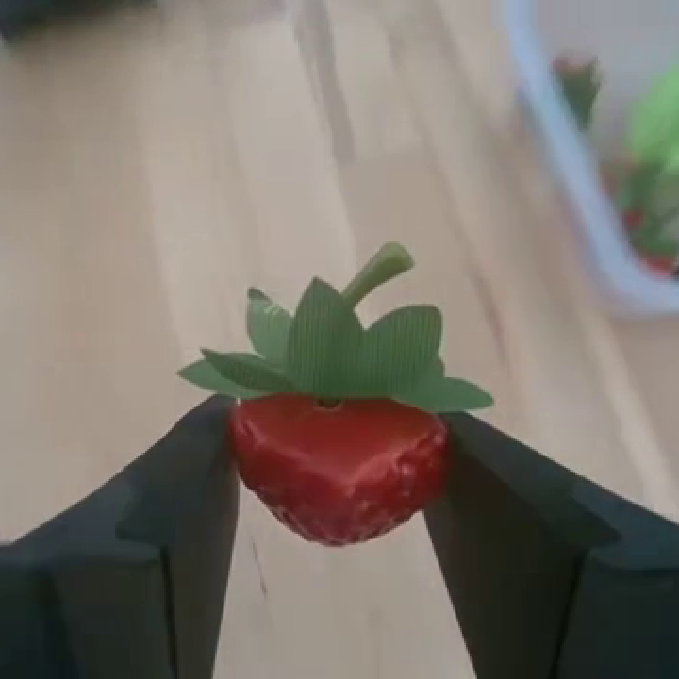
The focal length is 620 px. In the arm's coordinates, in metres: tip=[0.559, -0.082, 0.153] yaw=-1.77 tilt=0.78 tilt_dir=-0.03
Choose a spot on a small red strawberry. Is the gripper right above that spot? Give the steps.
Small red strawberry: pixel (338, 463)
Where the gripper would land: (323, 438)
Error right in the image ≈ 0.004 m
Error up in the image ≈ -0.008 m
Image right, in the arm's axes = (cos(yaw), sin(yaw)) = (cos(-1.77), sin(-1.77)) = (-0.198, -0.980)
Image up, in the arm's axes = (-sin(yaw), cos(yaw)) = (0.980, -0.198)
Move = error right · image right + error up · image up = 0.004 · (-0.198, -0.980) + (-0.008) · (0.980, -0.198) = (-0.009, -0.002) m
Goal = tip + move = (0.559, -0.082) + (-0.009, -0.002) = (0.550, -0.084) m
Distance to move = √((-0.009)² + (-0.002)²) = 0.009 m
Lined up (within 0.02 m)? 0.009 < 0.02, so yes
